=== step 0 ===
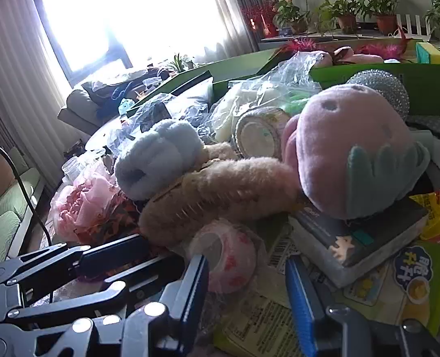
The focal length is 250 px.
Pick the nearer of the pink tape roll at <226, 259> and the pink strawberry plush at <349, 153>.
the pink strawberry plush
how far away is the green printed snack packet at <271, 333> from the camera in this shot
0.106 m
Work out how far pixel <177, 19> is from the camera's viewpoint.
2.266 m
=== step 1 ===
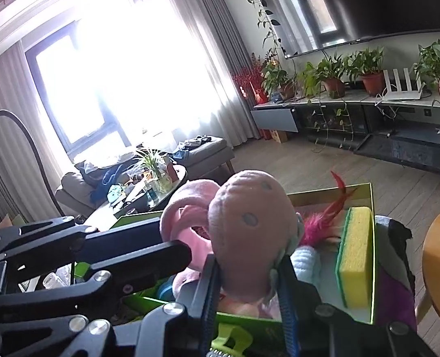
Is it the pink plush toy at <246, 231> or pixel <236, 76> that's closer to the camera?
the pink plush toy at <246, 231>
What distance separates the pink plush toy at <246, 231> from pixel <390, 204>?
1.212 m
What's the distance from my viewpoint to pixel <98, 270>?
0.097 m
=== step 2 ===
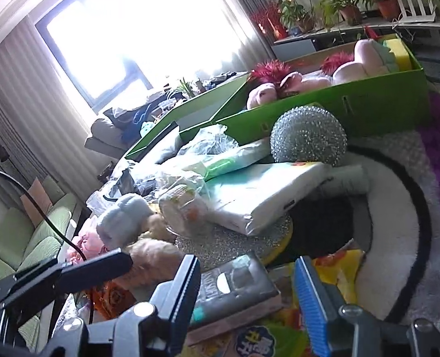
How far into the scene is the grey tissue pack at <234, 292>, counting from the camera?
0.132 m
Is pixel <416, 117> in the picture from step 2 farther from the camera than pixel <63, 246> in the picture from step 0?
yes
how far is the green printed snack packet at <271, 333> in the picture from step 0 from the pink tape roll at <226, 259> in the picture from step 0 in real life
0.047 m
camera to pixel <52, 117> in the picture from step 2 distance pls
2.200 m
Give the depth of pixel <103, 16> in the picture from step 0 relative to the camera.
1.985 m
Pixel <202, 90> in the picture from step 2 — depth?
1.245 m
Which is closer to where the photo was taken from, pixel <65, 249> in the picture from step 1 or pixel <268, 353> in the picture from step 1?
pixel <65, 249> in the picture from step 1
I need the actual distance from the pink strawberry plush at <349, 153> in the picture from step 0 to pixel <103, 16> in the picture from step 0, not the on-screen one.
2.845 m
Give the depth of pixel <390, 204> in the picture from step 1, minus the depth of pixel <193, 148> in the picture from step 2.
0.788 m
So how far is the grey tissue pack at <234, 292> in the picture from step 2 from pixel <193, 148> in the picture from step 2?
0.127 m
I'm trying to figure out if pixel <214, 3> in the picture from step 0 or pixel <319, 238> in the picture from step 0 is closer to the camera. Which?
pixel <319, 238> in the picture from step 0
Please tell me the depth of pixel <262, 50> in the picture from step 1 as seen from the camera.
2.227 m
